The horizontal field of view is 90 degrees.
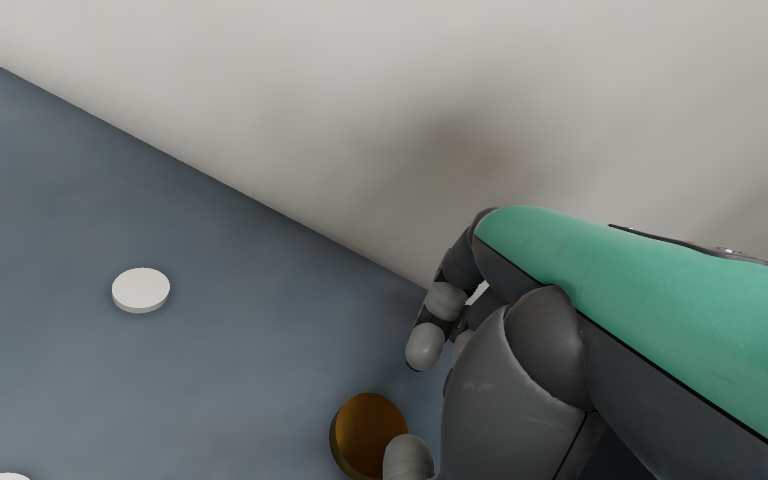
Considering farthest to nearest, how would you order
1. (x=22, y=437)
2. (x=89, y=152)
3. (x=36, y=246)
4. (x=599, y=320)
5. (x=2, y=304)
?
(x=89, y=152)
(x=36, y=246)
(x=2, y=304)
(x=22, y=437)
(x=599, y=320)

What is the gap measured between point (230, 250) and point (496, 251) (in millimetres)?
186

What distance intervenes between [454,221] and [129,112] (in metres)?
0.24

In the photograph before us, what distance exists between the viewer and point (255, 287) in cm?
24.2

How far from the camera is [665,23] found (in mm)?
178

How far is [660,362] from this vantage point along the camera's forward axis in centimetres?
6.5

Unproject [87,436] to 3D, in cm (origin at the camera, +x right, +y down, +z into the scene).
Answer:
(-12.2, 8.1, 15.9)

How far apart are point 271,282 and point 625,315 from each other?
213mm

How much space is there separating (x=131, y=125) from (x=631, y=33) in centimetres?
31.7

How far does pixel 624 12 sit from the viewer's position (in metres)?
0.18

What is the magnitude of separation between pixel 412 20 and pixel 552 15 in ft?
0.22

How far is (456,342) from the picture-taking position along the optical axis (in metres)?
0.20

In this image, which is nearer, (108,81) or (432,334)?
(432,334)

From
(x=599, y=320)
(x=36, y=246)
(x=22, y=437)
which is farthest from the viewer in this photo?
(x=36, y=246)

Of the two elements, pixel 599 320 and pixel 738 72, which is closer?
pixel 599 320

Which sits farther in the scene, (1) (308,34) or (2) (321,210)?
(2) (321,210)

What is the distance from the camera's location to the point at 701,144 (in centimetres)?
20.4

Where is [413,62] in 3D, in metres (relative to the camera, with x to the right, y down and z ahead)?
(0.016, -0.098, 0.212)

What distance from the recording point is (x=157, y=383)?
0.600ft

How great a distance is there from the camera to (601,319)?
0.256ft

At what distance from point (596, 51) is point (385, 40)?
0.11m

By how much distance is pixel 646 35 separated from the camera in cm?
18.2

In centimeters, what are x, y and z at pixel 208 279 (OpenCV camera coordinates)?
(-10.5, 2.4, 23.1)
